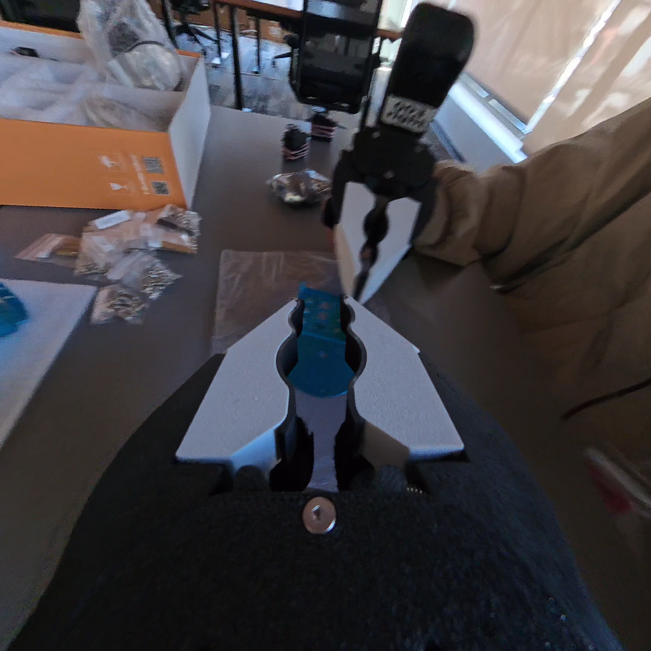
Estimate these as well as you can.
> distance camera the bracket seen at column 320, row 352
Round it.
Around 8 inches.
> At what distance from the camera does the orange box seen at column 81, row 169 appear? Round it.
I'd estimate 11 inches.
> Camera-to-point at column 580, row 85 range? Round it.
The point at column 580, row 85 sits about 68 inches away.
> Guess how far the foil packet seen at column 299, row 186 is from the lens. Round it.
The camera is 14 inches from the foil packet seen at column 299, row 186.
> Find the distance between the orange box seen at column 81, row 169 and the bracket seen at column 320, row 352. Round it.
approx 13 inches
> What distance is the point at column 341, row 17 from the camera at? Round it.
I'd say 61 inches.
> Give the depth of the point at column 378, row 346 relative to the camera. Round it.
Estimated at 4 inches.
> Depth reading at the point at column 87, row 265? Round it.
I'd estimate 10 inches.
